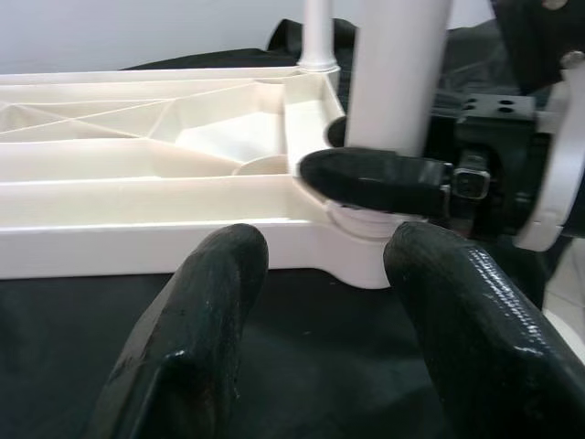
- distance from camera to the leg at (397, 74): 5.2 inches.
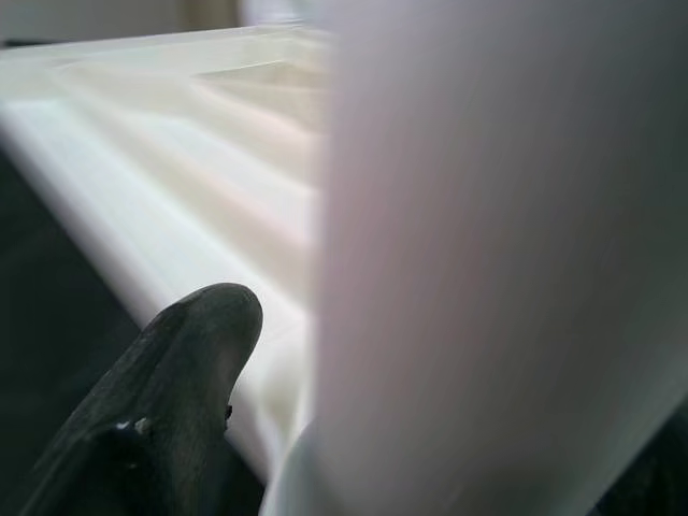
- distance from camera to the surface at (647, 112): 3.2 inches.
